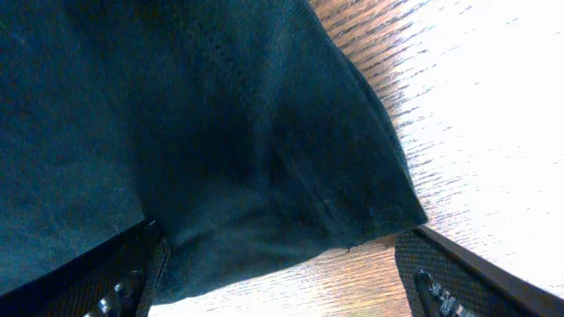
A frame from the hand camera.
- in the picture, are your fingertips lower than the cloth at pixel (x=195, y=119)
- Yes.
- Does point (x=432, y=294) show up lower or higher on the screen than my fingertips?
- Point (x=432, y=294) is lower in the picture.
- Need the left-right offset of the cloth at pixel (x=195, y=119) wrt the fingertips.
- Around 2.2 cm to the left.
